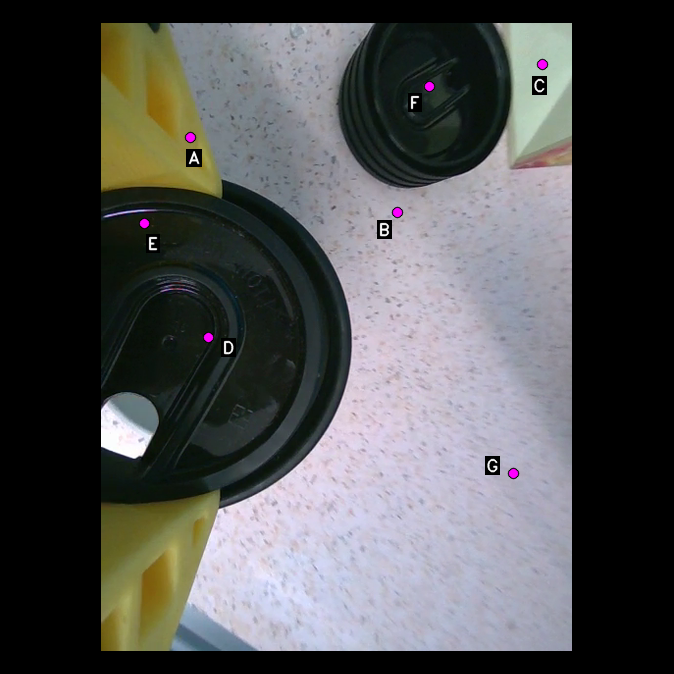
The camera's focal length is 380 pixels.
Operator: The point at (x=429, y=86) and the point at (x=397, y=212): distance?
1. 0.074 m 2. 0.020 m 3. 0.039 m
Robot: 1. 0.074 m
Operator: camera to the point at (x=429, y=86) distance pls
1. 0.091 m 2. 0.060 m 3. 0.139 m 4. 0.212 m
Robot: 4. 0.212 m
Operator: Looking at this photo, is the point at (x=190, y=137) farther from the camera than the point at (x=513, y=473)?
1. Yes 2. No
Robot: 2. No
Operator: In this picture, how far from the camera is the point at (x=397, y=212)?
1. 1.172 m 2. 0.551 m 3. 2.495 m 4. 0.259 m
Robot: 4. 0.259 m
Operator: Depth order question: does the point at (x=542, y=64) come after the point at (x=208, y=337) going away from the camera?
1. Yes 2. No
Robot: 1. Yes
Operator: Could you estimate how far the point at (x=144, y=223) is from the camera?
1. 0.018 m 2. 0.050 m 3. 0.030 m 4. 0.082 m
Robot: 4. 0.082 m
